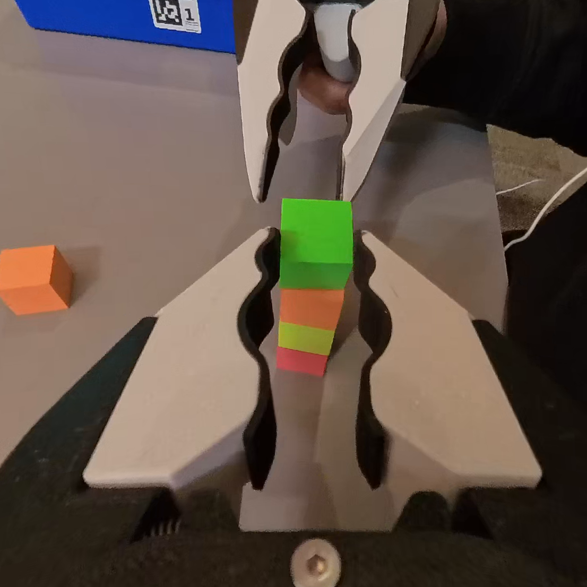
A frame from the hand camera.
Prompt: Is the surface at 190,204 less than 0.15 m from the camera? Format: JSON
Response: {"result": false}

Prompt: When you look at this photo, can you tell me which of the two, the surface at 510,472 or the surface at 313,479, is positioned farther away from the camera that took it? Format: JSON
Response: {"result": "surface at 313,479"}

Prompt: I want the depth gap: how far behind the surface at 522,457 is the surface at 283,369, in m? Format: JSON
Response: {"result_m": 0.166}

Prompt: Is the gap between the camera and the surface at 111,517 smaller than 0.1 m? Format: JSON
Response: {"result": true}

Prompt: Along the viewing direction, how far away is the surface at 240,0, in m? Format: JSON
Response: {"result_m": 0.200}

